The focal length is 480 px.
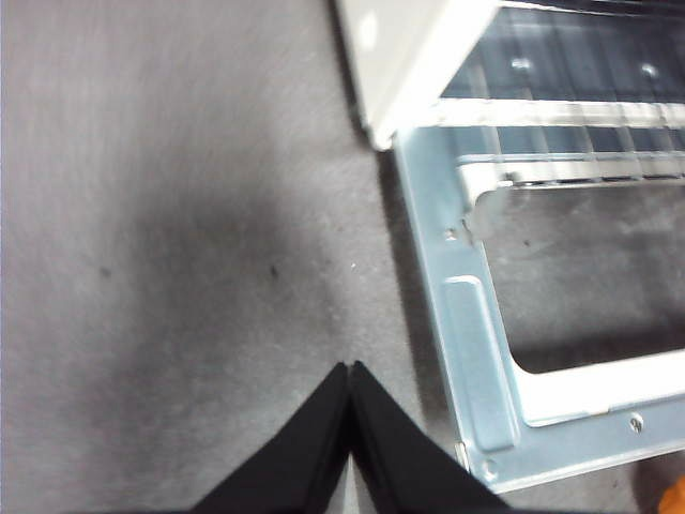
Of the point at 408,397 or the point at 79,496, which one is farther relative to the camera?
the point at 408,397

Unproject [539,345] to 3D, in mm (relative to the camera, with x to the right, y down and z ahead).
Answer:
(102, 47, 262)

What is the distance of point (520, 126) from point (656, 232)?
0.424 feet

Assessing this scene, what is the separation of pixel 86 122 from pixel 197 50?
73 mm

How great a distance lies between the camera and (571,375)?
214 mm

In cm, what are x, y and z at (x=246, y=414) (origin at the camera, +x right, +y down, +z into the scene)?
(-4.5, 6.9, 21.2)

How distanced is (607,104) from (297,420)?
246 mm

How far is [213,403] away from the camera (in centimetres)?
21.0

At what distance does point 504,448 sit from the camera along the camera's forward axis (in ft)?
0.63

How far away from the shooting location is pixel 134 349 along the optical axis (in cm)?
21.0

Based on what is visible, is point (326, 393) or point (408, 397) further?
point (408, 397)

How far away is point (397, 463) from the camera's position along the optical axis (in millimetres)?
75

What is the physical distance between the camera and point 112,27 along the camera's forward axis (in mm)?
261

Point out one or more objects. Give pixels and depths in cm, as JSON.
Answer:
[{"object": "table", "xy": [162, 214], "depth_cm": 23.3}]

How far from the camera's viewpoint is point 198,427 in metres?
0.21

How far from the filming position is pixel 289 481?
0.241ft

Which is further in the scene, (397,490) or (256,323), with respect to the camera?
(256,323)

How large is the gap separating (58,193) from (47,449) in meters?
0.11
